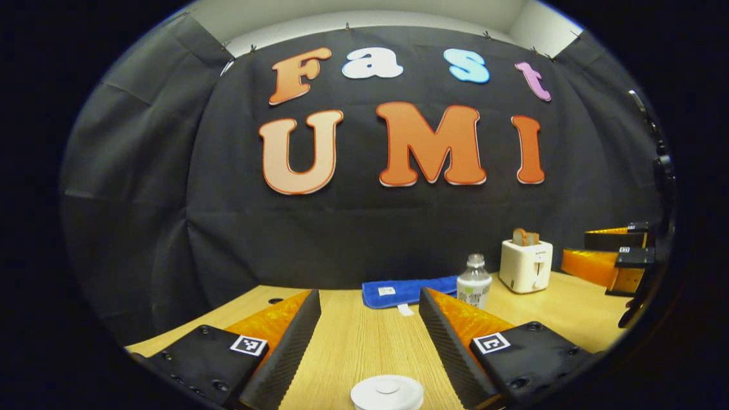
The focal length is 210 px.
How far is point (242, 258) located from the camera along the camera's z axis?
66.2 centimetres

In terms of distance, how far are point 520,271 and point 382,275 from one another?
1.494 ft

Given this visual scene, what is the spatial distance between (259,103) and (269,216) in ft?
1.700

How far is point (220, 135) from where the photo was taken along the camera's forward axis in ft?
2.092

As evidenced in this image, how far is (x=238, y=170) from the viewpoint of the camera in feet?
2.156

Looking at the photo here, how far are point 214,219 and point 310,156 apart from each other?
45.7cm

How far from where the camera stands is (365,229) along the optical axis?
2.199 ft

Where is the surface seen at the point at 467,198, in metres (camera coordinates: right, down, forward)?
(0.340, -0.023, 0.623)

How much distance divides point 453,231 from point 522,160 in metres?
0.396

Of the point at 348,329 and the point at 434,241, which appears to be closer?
the point at 348,329

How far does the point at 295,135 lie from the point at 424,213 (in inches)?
21.29

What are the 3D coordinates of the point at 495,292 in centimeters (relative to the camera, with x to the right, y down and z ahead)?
(41.3, 31.3, 50.0)

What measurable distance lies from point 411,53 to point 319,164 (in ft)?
2.211

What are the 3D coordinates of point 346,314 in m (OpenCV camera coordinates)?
(-0.052, 0.349, 0.502)

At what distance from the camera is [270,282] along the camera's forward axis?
68.6 cm

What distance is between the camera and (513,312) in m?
0.353

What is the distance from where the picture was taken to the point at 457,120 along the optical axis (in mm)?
598

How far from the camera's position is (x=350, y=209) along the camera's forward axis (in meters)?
0.670

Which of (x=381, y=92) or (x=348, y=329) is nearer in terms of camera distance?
(x=348, y=329)

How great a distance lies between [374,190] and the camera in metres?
0.659

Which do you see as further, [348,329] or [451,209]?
[451,209]
